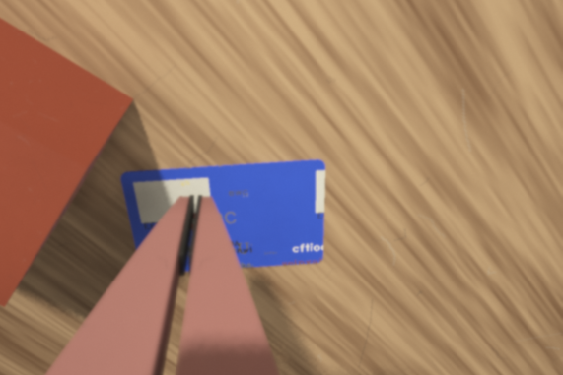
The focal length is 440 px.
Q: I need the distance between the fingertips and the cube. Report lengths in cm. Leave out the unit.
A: 5.1
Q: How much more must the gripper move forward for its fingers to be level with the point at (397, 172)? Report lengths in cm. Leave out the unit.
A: 5.9
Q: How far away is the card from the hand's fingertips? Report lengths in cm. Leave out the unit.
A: 6.9
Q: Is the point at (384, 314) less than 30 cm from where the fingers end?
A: yes
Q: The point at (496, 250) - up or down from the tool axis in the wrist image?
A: down
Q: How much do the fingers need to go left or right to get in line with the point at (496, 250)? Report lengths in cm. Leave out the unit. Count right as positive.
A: 13.3
